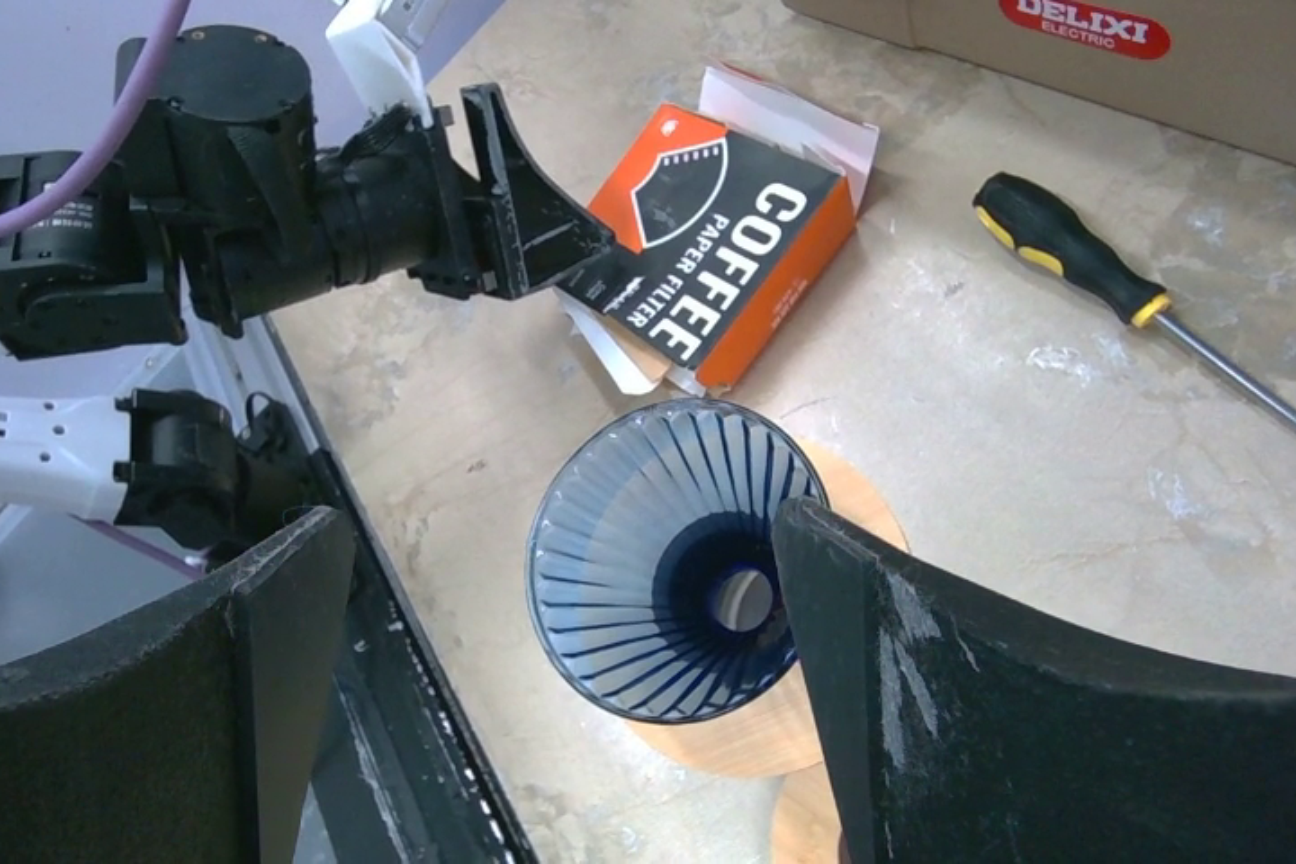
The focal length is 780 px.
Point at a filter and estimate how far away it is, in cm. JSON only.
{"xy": [654, 571], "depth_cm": 28.4}
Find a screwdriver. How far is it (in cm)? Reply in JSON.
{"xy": [1030, 220], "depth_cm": 37.5}
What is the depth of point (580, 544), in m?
0.260
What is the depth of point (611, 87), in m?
0.578
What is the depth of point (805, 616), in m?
0.131
